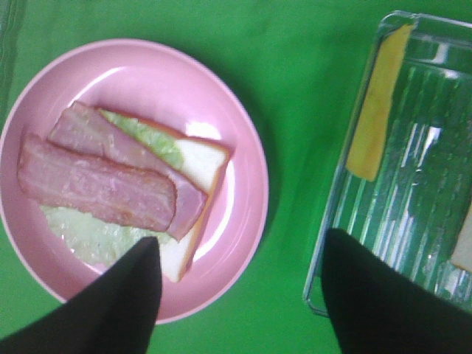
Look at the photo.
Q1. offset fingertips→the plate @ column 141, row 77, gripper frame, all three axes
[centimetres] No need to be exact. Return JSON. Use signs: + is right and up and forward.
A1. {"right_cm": -7, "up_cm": 3, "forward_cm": 19}

